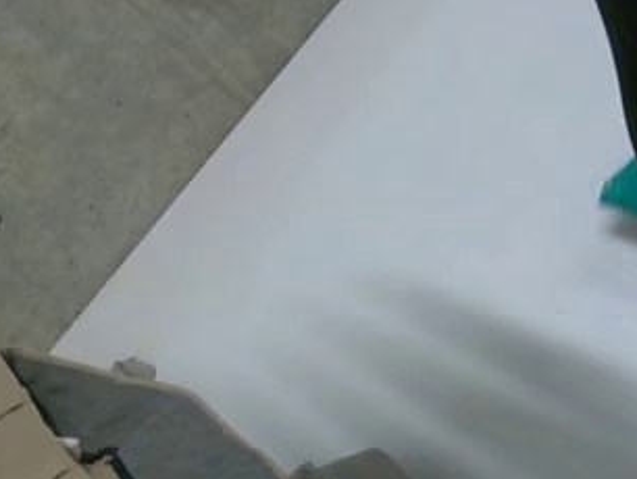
Operator: what is distance of point 286,325 to the camera
Robot: About 40.9 cm
Operator: what is distance of point 406,375 to the camera
Robot: About 32.3 cm
Operator: what is distance of point 142,477 to the camera
Robot: About 33.1 cm
Operator: what is distance of point 261,230 to the camera
Robot: About 50.3 cm
